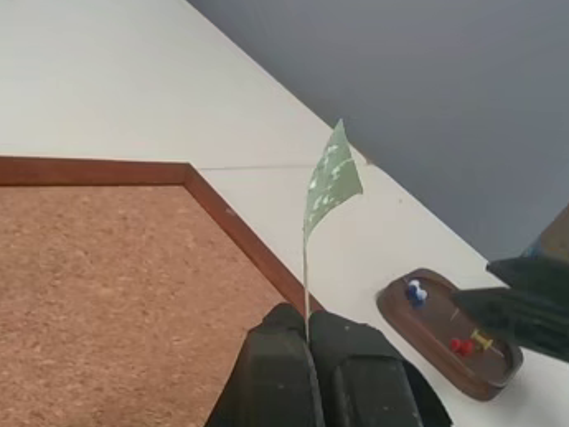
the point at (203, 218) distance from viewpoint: 32.8 cm
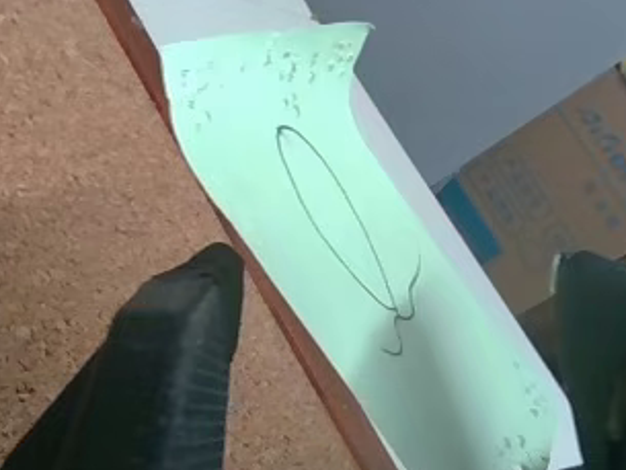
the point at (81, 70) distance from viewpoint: 24.5 cm
